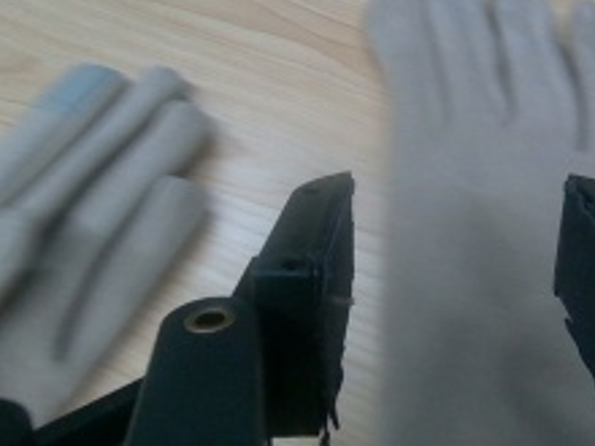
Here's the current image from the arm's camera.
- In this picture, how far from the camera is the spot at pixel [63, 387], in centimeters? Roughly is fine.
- 16 cm.
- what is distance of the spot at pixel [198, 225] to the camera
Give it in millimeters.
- 184 mm.
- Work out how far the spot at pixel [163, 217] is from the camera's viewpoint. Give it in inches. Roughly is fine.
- 7 in.
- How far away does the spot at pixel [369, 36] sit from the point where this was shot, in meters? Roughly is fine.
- 0.21 m.
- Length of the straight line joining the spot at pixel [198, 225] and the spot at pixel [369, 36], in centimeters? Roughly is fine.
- 9 cm.
